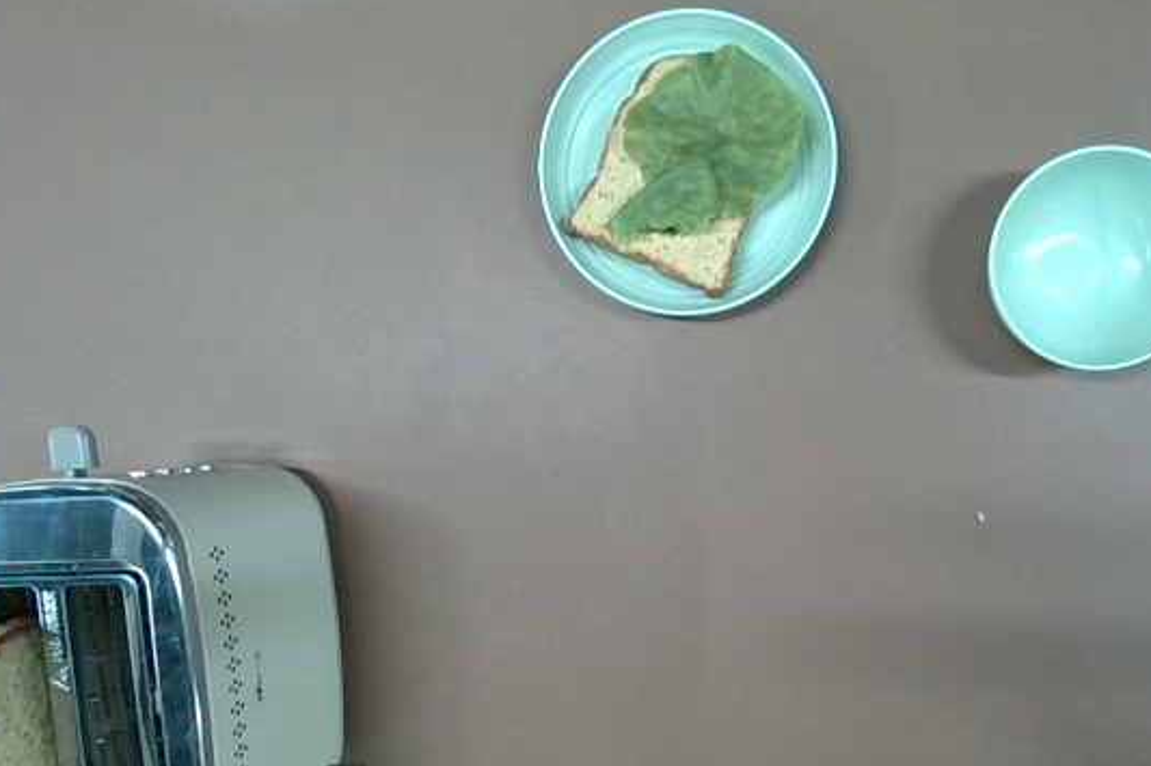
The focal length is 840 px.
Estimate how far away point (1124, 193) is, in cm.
52.3
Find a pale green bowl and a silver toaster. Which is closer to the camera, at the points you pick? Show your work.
Pale green bowl: at (1106, 240), depth: about 54.0 cm
Silver toaster: at (180, 592), depth: about 45.6 cm
Comparison: 45.6 < 54.0
Closer to the camera: silver toaster
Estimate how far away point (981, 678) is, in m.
0.591
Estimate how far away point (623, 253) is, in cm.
56.8
